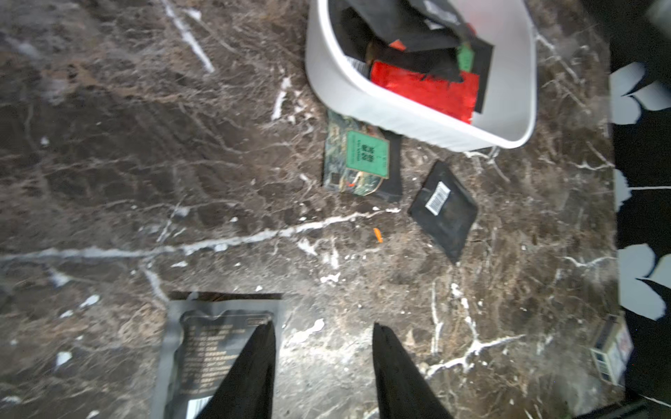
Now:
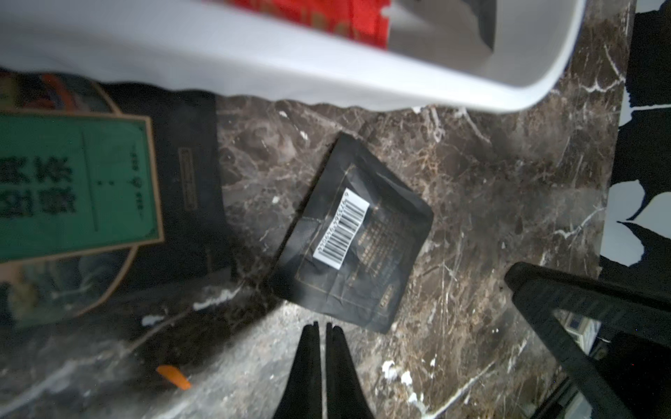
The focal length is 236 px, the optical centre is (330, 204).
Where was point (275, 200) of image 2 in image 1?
[414, 179]
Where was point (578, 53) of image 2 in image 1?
[564, 143]
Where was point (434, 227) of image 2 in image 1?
[479, 216]
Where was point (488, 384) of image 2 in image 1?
[521, 351]
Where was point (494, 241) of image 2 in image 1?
[517, 242]
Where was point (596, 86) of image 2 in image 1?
[585, 165]
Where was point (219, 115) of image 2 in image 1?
[401, 144]
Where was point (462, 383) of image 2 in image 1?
[500, 334]
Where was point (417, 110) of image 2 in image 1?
[469, 156]
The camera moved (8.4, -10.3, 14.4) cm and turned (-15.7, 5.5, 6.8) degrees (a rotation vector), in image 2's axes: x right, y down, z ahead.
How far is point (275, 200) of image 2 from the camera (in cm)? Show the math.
In image 1: (414, 179)
Lens distortion: small
Without the rotation = (414, 179) rotated by (15.7, -5.5, -6.8) degrees = (387, 103)
Shift in x = 387 - 275 = 112 px
Pixels from centre = 387 - 330 = 57 px
Depth = (focal length * move right - pixels from centre * move ahead) / shift = (236 * 8.4 - 57 * 14.4) / 112 = (1982.4 - 820.8) / 112 = 1161.6 / 112 = 10.4 cm
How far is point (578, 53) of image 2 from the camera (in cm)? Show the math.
In image 1: (564, 143)
Lens distortion: small, but non-square pixels can throw off triangulation
Estimated depth: about 24.7 cm
